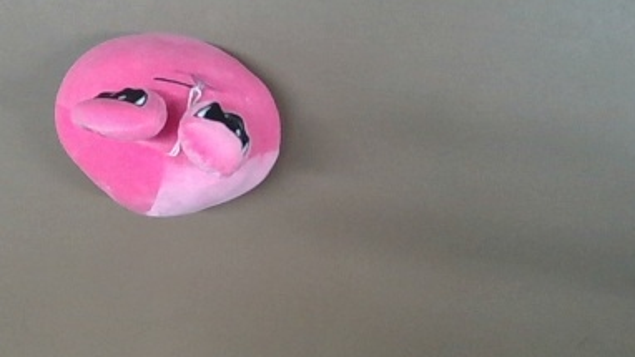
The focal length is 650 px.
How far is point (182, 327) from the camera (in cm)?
64.7
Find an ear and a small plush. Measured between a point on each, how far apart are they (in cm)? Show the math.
Ear: pixel (132, 115), depth ≈ 41.4 cm
Small plush: pixel (168, 123), depth ≈ 45.4 cm
Offset in the image plane ≈ 2.0 cm
Depth offset = 45.4 - 41.4 = 4.0 cm
Total distance = √(offset in the image plane² + depth offset²) = √(2.0² + 4.0²) = 4.5 cm
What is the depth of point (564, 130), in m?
0.57
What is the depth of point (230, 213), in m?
0.62
